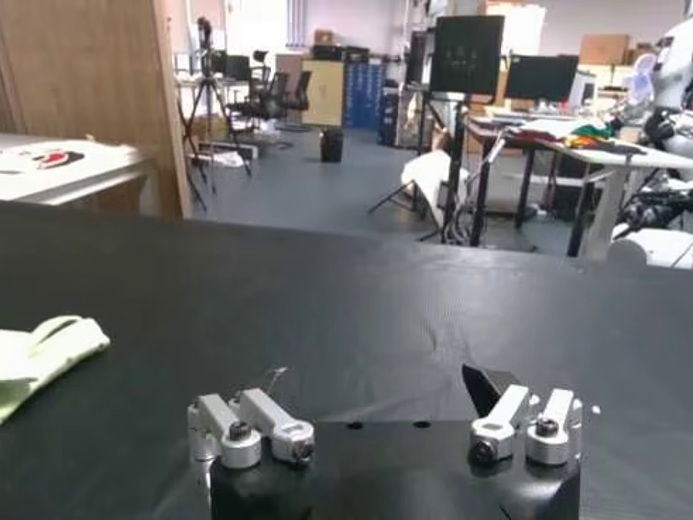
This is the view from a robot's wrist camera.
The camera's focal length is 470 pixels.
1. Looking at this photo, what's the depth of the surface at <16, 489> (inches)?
Approximately 10.2 inches.
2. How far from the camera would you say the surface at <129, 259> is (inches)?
21.7 inches or so.
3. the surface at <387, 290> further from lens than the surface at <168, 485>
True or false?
True.
